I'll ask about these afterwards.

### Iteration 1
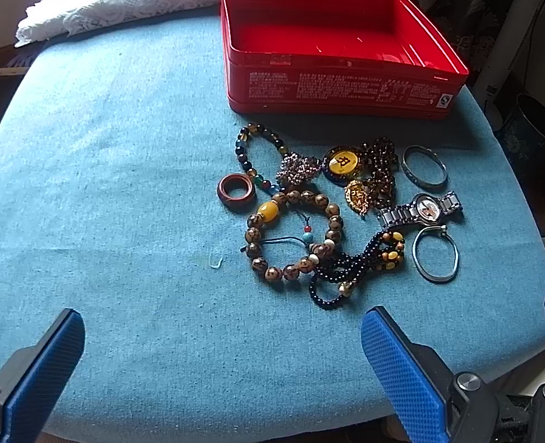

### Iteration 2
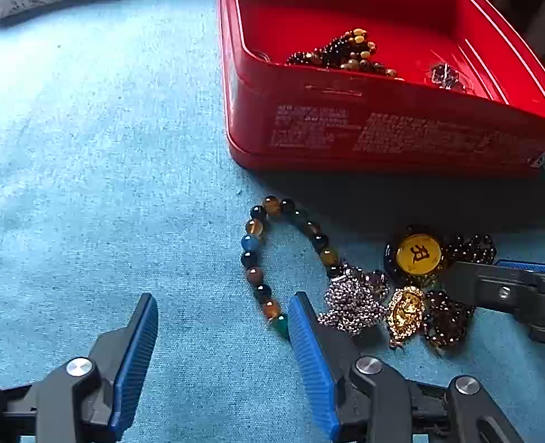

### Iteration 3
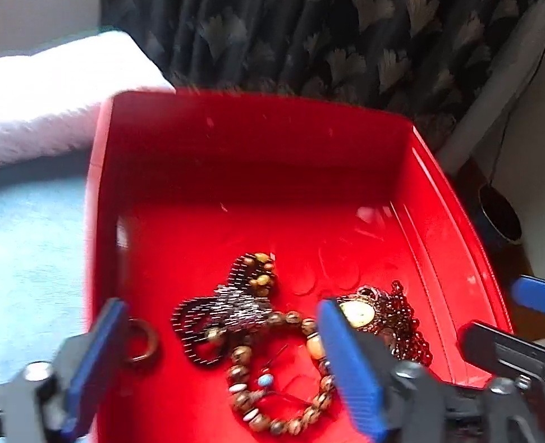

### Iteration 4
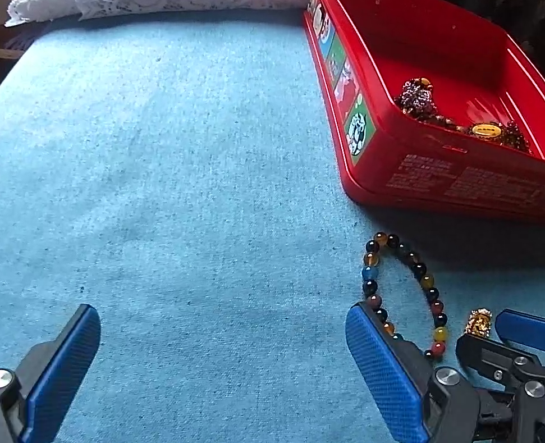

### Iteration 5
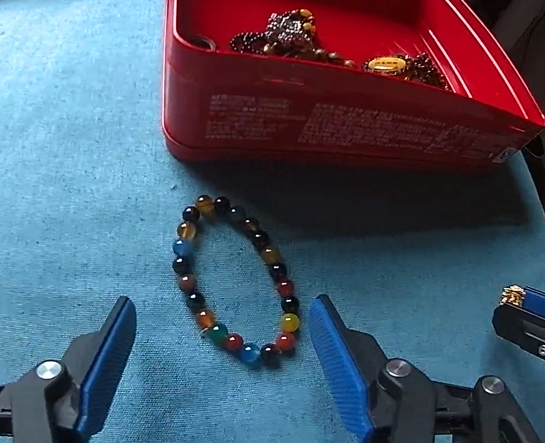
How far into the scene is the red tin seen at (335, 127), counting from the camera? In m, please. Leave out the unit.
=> 0.155
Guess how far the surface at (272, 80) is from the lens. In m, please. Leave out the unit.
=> 0.122
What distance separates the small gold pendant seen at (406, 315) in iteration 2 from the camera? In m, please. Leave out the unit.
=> 0.157
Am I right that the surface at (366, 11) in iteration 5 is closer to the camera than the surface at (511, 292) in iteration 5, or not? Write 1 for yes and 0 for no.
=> 0
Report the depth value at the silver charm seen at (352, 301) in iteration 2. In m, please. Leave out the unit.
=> 0.144
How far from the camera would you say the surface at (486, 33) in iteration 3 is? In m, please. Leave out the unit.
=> 0.813
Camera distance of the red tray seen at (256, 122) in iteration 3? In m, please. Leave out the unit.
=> 0.252
